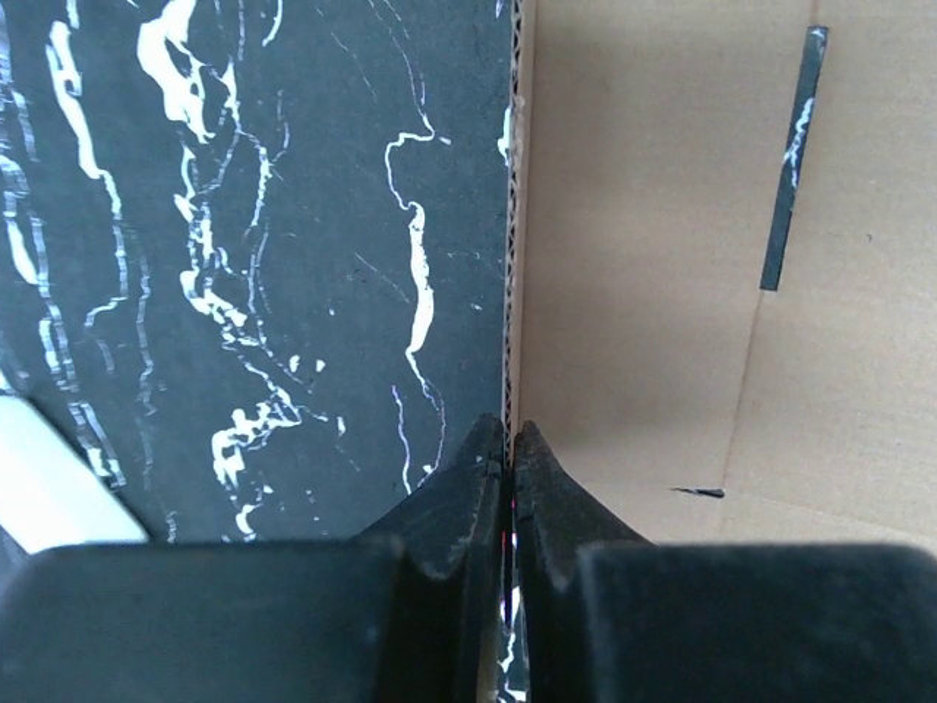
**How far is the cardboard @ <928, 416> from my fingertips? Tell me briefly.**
The gap between the jaw tips and the cardboard @ <928, 416> is about 104 millimetres.

